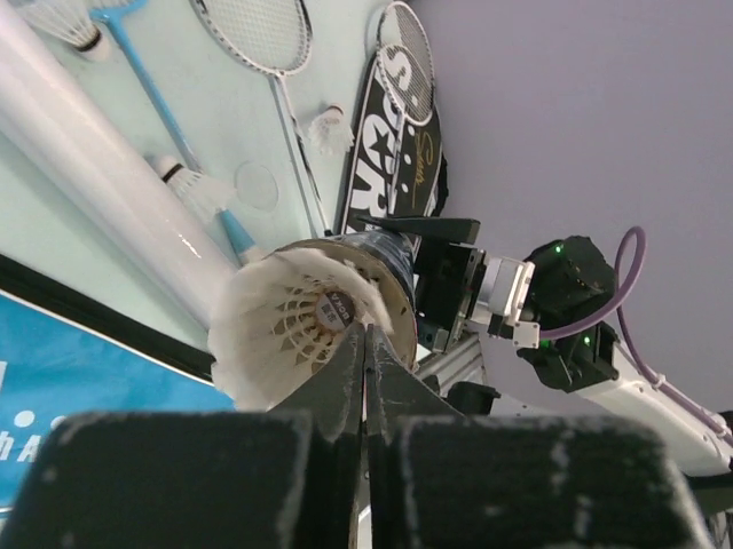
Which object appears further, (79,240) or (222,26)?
(222,26)

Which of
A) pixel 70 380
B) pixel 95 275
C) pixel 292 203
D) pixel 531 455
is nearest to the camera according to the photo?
pixel 531 455

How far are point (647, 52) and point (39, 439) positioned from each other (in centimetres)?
92.6

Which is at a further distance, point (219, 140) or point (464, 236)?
point (219, 140)

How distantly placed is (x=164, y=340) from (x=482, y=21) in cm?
81.1

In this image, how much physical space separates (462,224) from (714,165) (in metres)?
0.557

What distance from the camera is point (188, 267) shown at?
0.406 metres

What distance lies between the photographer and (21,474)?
1.055 ft

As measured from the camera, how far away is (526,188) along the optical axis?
86.1cm

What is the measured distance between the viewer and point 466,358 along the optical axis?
92.6 cm

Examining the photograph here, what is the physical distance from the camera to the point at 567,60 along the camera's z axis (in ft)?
2.555

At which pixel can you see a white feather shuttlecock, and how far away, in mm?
[276, 332], 168 mm

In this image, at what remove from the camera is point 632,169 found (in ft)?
2.464

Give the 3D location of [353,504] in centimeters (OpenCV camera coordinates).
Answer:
(-0.3, 3.4, 6.6)

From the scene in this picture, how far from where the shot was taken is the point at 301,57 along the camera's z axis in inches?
24.70

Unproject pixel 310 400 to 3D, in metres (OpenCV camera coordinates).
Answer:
(-0.011, 0.023, 0.083)

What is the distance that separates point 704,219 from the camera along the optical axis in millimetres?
704

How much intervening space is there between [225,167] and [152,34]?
148 millimetres
